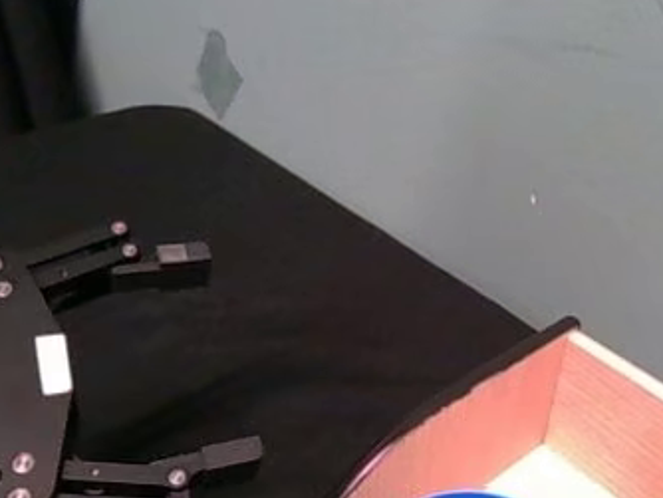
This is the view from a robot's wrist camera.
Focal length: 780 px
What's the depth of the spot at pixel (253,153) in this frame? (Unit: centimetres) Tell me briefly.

Close to 67.4 centimeters.

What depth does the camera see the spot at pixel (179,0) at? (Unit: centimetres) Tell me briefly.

70.2 centimeters or so.

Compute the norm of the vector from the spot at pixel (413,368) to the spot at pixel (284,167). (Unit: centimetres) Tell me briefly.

I get 27.0 centimeters.

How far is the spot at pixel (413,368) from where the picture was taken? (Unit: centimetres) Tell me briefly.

Looks like 44.6 centimeters.

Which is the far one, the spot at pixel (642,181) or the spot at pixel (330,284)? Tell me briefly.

The farther one is the spot at pixel (330,284).

